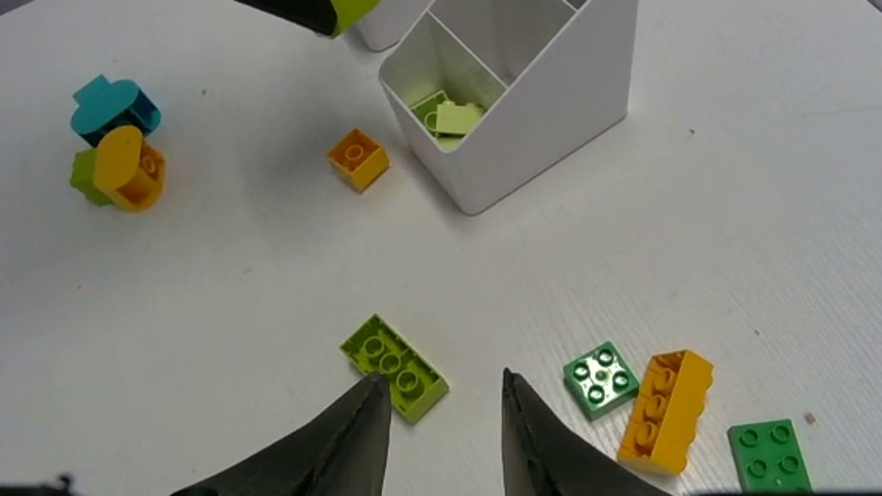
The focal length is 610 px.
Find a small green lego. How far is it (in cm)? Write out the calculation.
Pixel: (374, 350)
Edges: (356, 330), (432, 406)
Size in the image = sqrt((432 - 356)**2 + (406 - 330)**2) = 107 px
Real size ~ 6.9 cm
Distance from the camera = focal length * real size / size in the image = 610 * 6.9 / 107 = 39.3 cm
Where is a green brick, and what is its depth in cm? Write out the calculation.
Pixel: (600, 379)
Edges: (585, 355), (617, 407)
Size in the image = sqrt((617 - 585)**2 + (407 - 355)**2) = 61 px
Real size ~ 3.4 cm
Distance from the camera = focal length * real size / size in the image = 610 * 3.4 / 61 = 34.0 cm
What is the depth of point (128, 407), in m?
0.414
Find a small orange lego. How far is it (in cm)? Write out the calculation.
Pixel: (357, 158)
Edges: (342, 140), (376, 178)
Size in the image = sqrt((376 - 342)**2 + (178 - 140)**2) = 51 px
Real size ~ 3.8 cm
Distance from the camera = focal length * real size / size in the image = 610 * 3.8 / 51 = 45.5 cm
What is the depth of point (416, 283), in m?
0.414
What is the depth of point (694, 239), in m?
0.389
